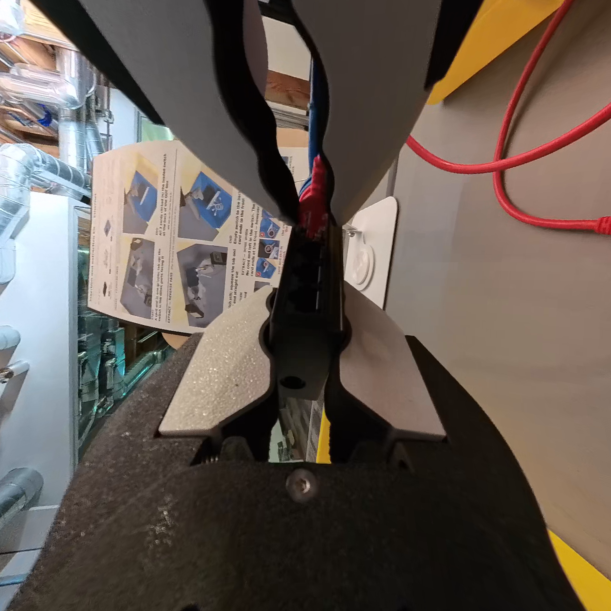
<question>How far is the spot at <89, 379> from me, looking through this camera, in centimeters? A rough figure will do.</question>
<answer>315</answer>
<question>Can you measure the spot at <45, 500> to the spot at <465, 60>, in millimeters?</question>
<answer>4055</answer>
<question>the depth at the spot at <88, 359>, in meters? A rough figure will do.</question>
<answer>3.12</answer>
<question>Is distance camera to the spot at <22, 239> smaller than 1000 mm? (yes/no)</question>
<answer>No</answer>
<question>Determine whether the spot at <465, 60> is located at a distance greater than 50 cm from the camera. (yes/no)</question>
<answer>No</answer>
